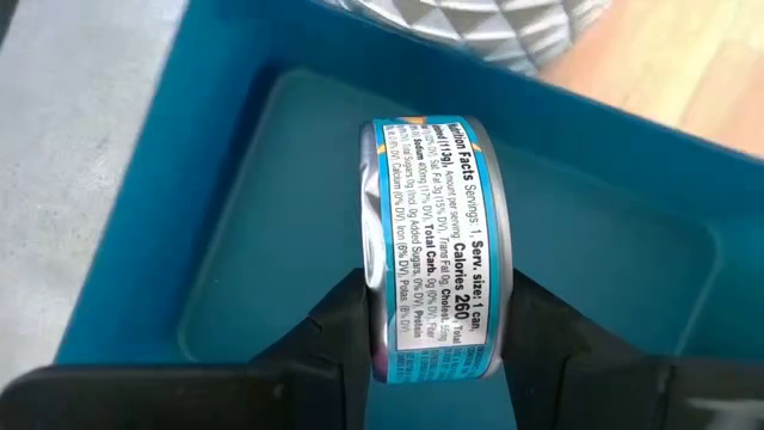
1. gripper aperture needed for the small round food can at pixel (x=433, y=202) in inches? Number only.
1.3
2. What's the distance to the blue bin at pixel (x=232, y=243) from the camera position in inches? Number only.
8.4
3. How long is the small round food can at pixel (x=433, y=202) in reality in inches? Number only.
2.7
